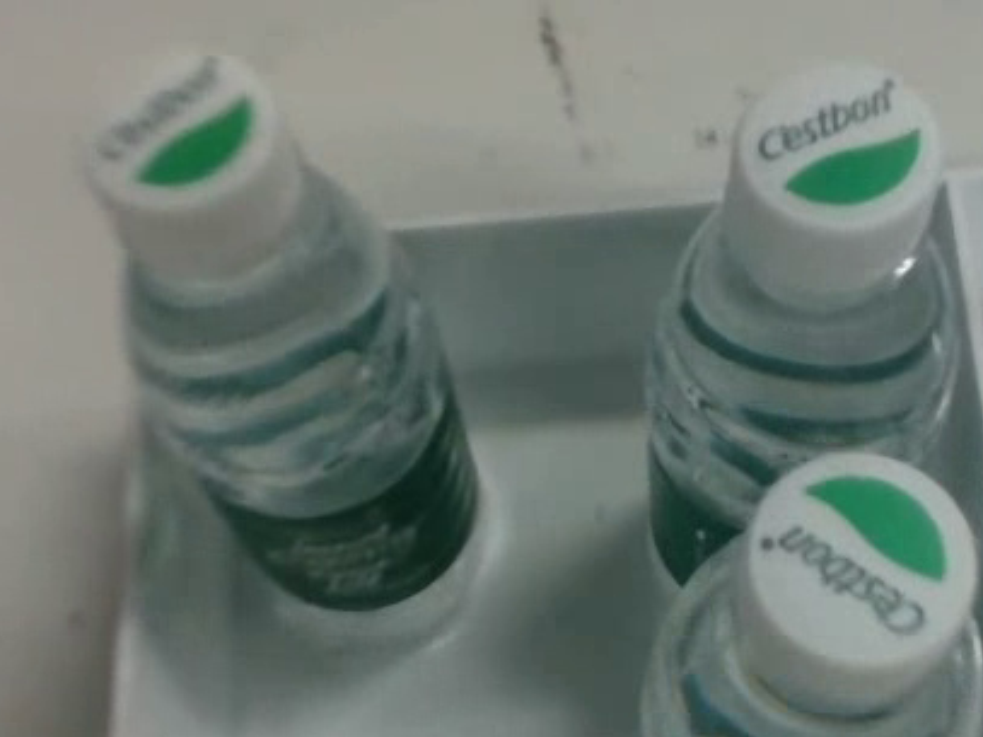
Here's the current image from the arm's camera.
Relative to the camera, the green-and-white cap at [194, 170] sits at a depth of 9.0 in.
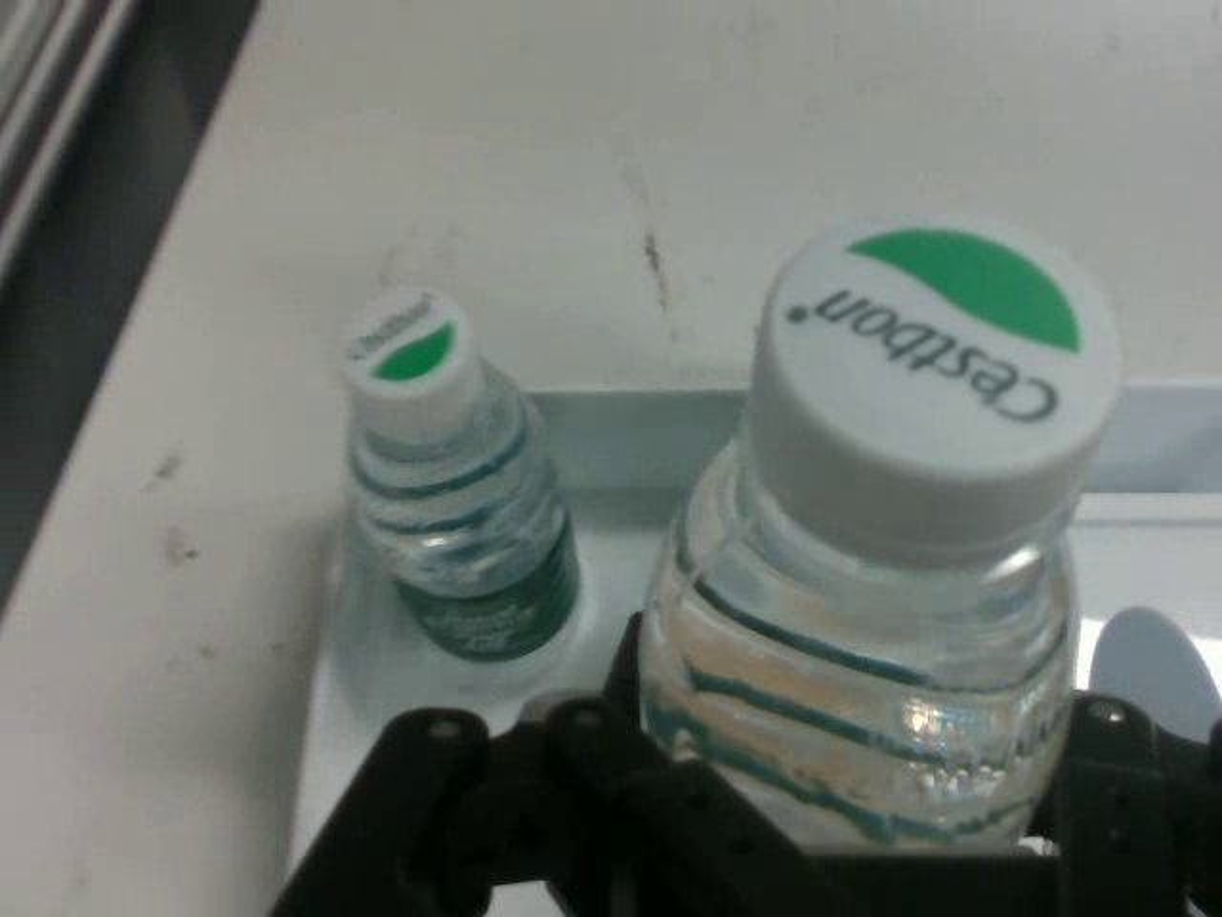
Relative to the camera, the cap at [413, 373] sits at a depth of 10.2 in.
